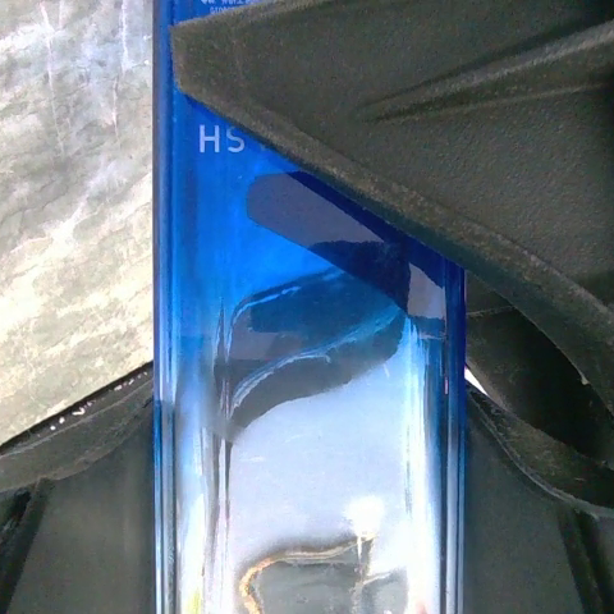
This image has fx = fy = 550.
How much distance separates the camera from the racked blue bottle? Use cm.
About 10.2cm
